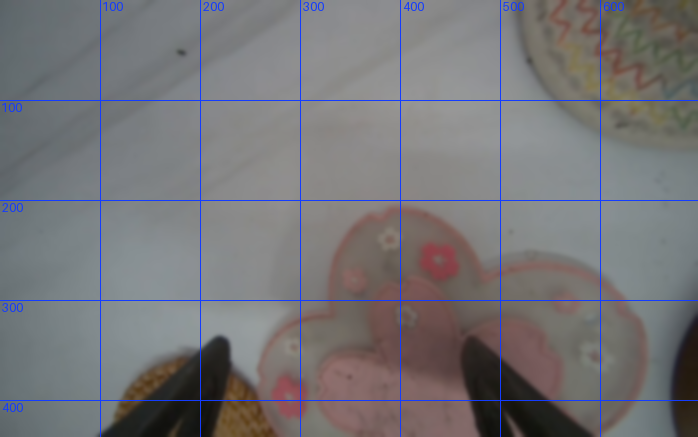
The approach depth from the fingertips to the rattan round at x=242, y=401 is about 1.0 centimeters.
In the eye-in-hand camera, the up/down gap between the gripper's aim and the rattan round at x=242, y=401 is 4.7 centimeters down.
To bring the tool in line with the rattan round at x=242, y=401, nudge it left.
